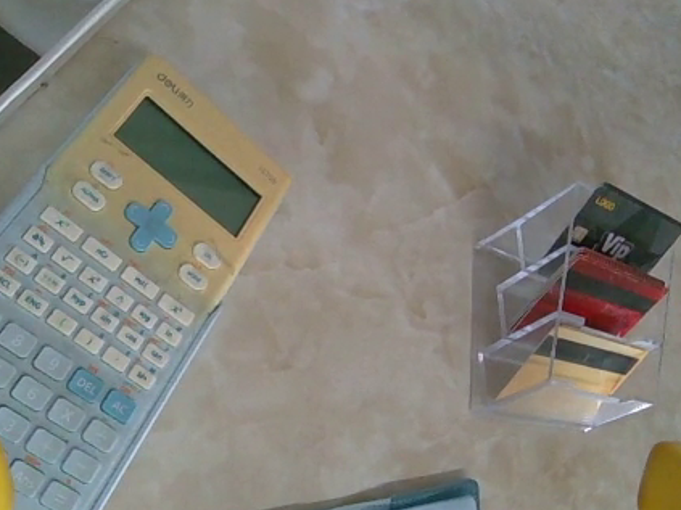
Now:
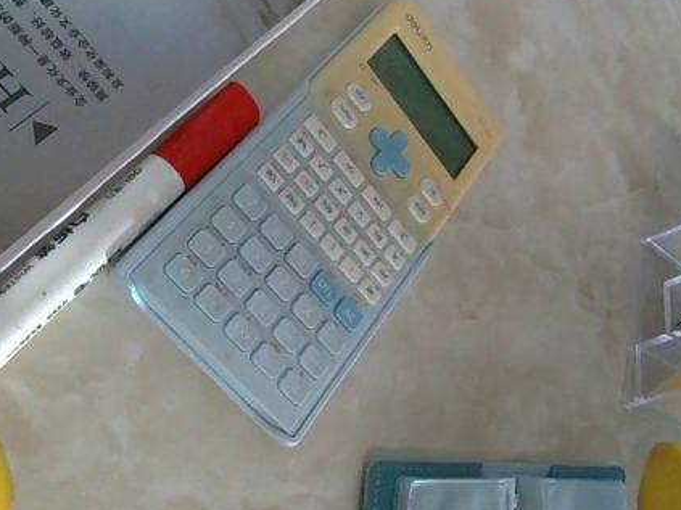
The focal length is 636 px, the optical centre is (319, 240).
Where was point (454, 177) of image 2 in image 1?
[236, 234]
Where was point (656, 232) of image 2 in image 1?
[486, 236]
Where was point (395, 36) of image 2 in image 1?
[147, 99]
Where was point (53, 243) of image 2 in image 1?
out of view
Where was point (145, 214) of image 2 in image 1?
out of view
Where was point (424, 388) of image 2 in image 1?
[237, 452]
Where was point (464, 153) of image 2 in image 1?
[245, 206]
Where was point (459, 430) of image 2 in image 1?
[284, 485]
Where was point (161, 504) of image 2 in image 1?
out of view
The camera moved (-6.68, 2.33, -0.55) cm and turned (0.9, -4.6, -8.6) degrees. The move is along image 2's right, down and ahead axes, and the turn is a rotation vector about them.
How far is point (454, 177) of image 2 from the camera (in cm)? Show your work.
Same point in image 1: (236, 234)
Lens distortion: small
Without the rotation = (236, 234) rotated by (-0.9, 4.6, 8.6) degrees = (288, 236)
Parallax in x = 288 - 454 = -166 px
Pixels from centre = 288 - 319 = -31 px
Depth = (focal length · move right - pixels from centre · move ahead) / parallax = (636 · (-6.68) - (-31) · (-0.55)) / (-166) = (-4248.48 - 17.05) / (-166) = -4265.53 / (-166) = 25.7 cm
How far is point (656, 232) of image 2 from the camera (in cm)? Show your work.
Same point in image 1: (486, 236)
Lens distortion: small
Without the rotation = (486, 236) rotated by (-0.9, 4.6, 8.6) degrees = (540, 276)
Parallax in x = 540 - 656 = -116 px
Pixels from centre = 540 - 319 = 221 px
Depth = (focal length · move right - pixels from centre · move ahead) / parallax = (636 · (-6.68) - 221 · (-0.55)) / (-116) = (-4248.48 - (-121.55)) / (-116) = -4126.93 / (-116) = 35.6 cm
